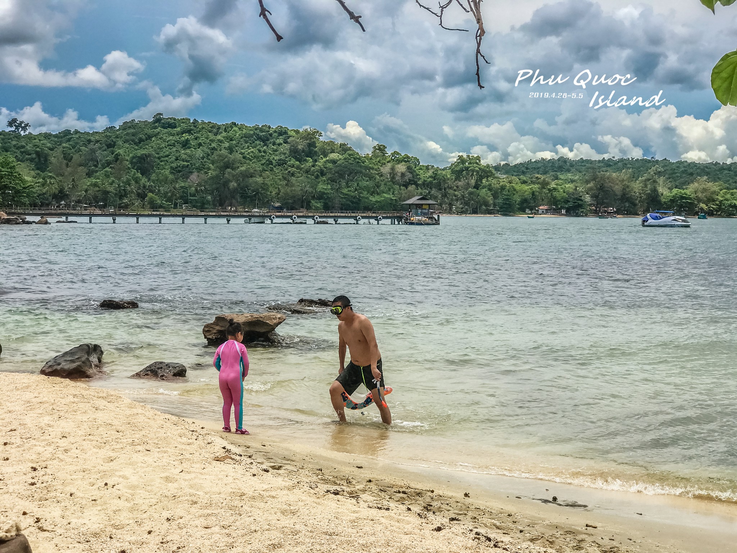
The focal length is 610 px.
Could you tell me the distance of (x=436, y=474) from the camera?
23.1ft

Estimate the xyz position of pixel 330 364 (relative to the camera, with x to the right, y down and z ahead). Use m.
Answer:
(-0.83, 1.94, 13.46)

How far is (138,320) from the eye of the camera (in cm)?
1848

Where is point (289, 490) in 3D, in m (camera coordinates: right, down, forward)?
(-0.70, 1.90, 5.44)

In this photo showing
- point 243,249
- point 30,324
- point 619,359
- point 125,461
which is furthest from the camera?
point 243,249

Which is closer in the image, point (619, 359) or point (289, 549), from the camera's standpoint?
point (289, 549)

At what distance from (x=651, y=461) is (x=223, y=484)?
18.1ft

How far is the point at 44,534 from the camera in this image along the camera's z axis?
4.03 metres

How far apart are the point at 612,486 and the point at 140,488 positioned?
509cm

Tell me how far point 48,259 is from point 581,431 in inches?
1695

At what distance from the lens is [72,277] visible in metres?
31.6

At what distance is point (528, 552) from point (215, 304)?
766 inches

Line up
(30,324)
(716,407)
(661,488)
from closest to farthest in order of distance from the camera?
1. (661,488)
2. (716,407)
3. (30,324)

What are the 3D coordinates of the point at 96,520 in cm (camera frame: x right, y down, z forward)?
(-195, 175, 439)

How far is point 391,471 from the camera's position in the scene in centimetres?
700

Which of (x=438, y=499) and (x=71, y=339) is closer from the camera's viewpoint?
(x=438, y=499)

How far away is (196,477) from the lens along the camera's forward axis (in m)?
5.51

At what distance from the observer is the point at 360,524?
4641 mm

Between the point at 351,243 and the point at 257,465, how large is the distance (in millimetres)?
66830

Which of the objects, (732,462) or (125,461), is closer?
(125,461)

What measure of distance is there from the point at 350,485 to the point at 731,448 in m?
5.62

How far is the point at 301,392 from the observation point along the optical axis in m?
11.1

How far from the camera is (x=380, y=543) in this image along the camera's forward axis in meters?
4.29
